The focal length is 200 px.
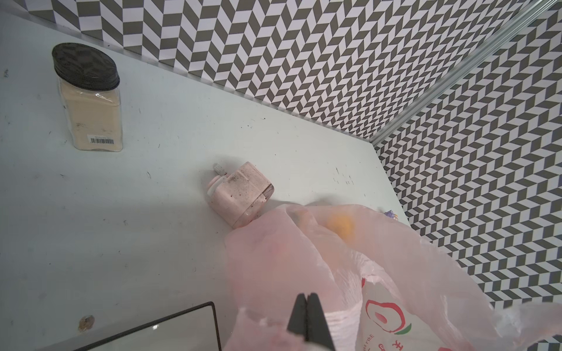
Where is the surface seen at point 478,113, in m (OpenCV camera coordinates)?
(0.551, -0.236, 0.617)

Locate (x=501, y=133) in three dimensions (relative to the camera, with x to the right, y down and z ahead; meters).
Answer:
(0.585, -0.166, 0.579)

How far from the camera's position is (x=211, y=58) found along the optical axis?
0.395m

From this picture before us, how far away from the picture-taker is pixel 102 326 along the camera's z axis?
0.614ft

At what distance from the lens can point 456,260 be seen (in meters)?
0.658

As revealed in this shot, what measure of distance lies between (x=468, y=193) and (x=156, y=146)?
2.729ft

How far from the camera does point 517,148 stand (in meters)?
0.552

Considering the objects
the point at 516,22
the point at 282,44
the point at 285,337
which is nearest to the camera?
the point at 285,337

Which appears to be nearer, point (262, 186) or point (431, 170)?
point (262, 186)

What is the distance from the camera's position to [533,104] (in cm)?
53.1

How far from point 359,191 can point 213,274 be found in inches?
17.68

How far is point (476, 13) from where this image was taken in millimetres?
492

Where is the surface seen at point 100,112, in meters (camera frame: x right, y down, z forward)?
(-0.212, -0.078, 0.206)

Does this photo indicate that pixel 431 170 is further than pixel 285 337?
Yes

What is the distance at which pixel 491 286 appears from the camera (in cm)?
59.2

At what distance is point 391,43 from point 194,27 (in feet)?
1.472

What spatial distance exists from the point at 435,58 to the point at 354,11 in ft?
1.097

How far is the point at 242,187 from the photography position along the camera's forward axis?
28.7 cm

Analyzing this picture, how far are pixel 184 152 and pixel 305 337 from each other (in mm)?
330

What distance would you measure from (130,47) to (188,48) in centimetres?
9.1

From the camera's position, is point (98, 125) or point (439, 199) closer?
point (98, 125)

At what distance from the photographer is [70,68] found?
17.6cm

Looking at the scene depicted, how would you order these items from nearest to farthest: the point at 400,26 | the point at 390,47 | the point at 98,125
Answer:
the point at 98,125
the point at 400,26
the point at 390,47
